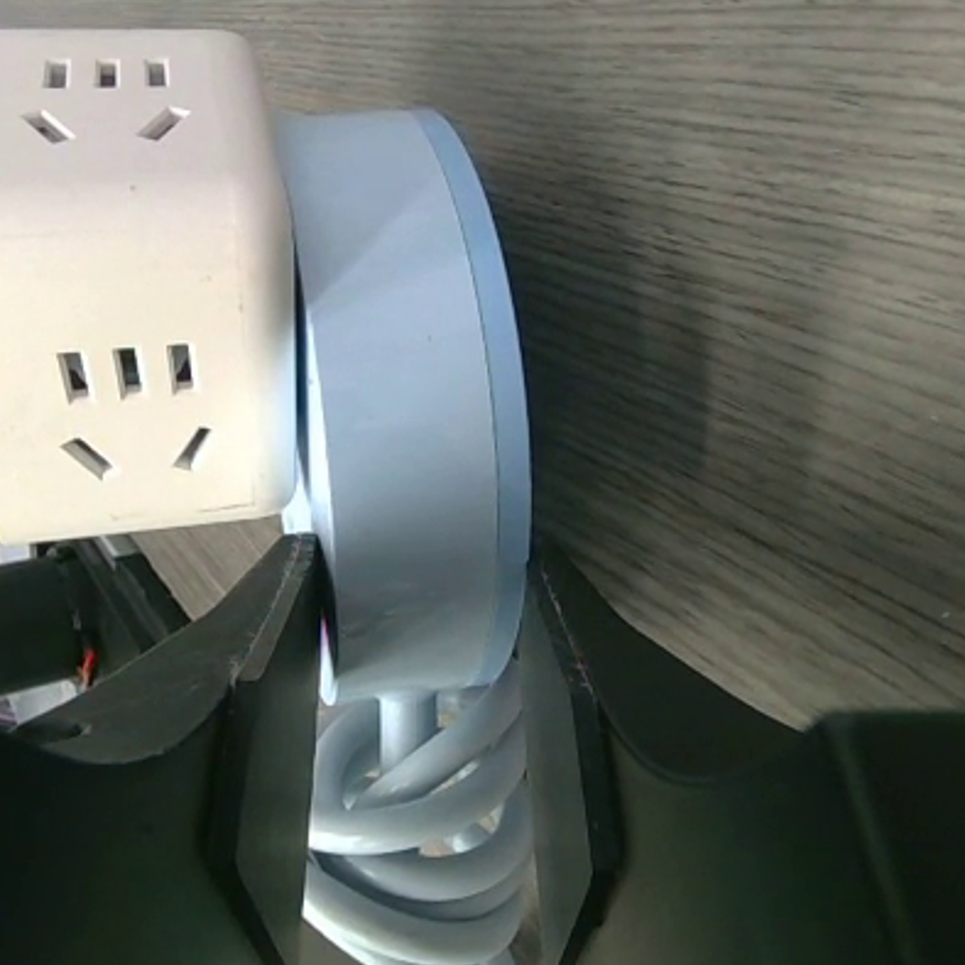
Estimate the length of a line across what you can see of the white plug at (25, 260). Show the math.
Actual size ≈ 7.1 cm
Edges: (12, 33), (42, 537)
Size in pixels = √((42 - 12)² + (537 - 33)²) = 505 px
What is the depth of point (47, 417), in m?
0.122
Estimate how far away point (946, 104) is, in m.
0.110
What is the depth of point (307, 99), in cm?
23.7
